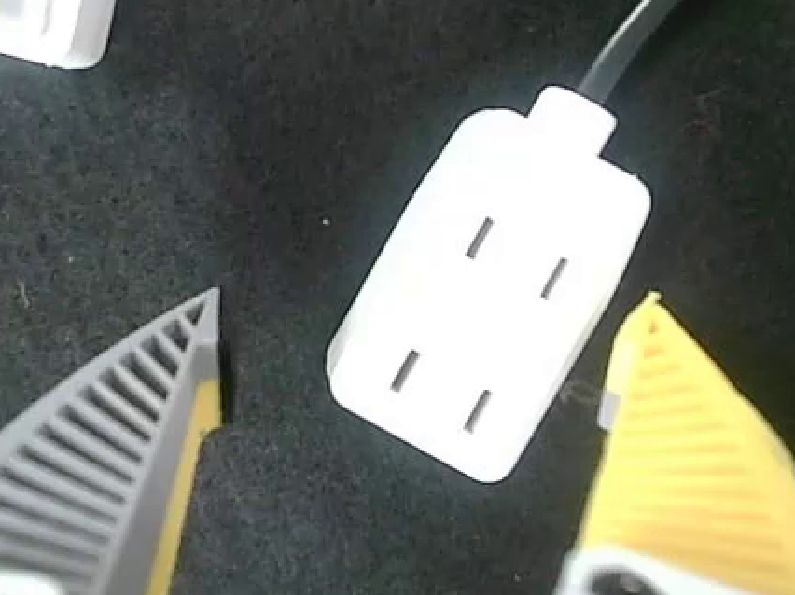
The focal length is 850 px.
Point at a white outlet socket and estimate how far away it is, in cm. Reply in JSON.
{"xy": [488, 299], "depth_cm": 11.8}
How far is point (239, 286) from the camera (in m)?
0.143
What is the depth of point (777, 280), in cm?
13.7
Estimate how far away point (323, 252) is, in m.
0.142
